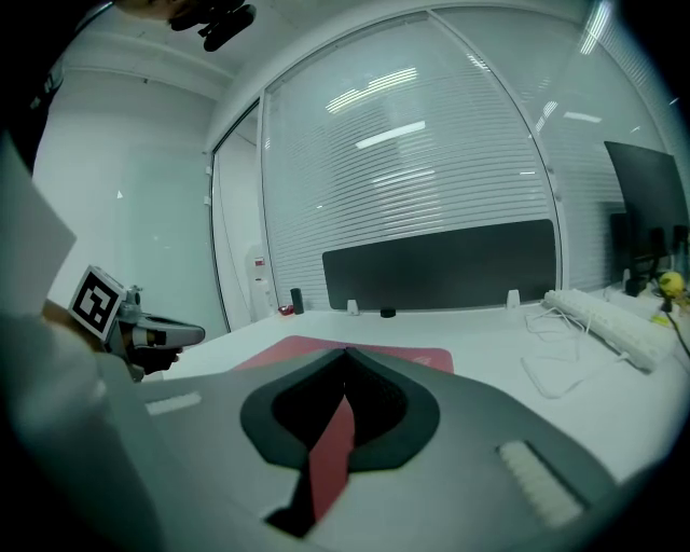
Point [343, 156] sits 23 inches from the camera.
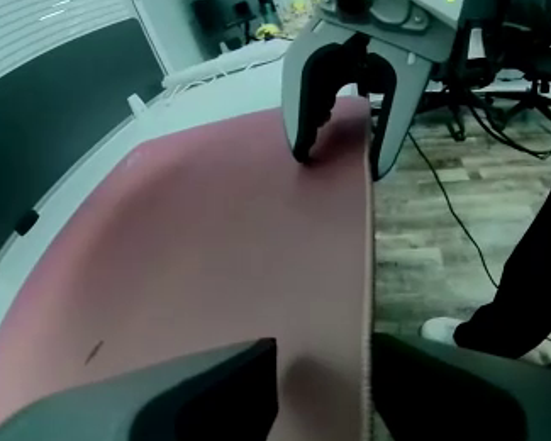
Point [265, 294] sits 5 inches from the camera.
